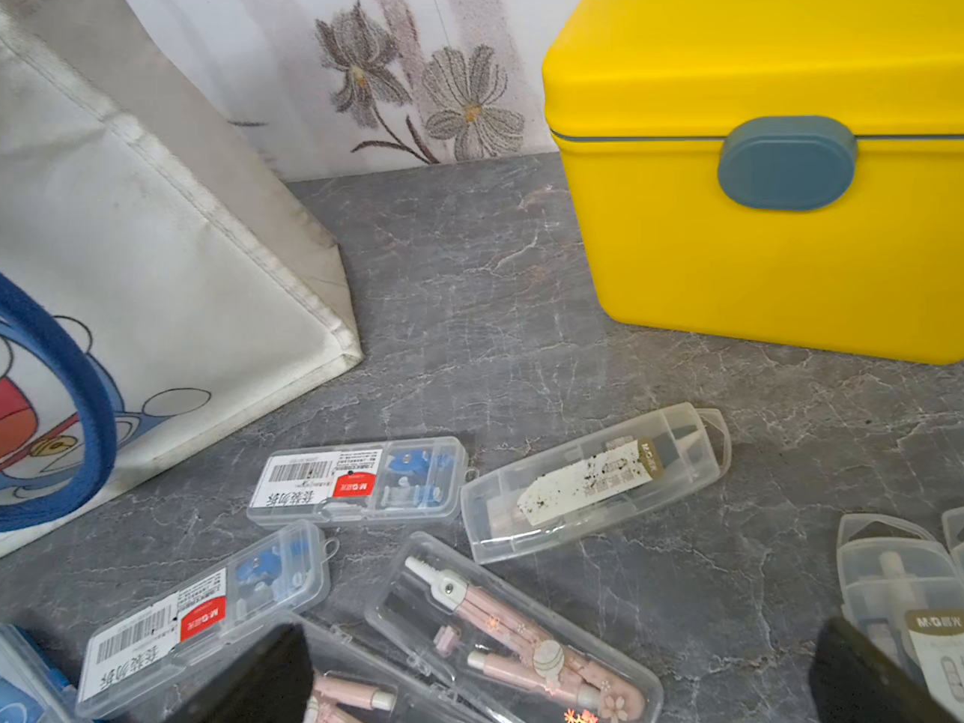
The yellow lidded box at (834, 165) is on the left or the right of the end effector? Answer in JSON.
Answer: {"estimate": "right"}
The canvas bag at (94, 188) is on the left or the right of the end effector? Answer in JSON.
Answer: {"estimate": "left"}
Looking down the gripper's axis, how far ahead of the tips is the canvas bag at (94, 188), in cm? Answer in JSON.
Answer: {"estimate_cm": 17.7}
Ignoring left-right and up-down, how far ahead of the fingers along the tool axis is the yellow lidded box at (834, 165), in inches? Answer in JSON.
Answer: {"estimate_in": 5.1}
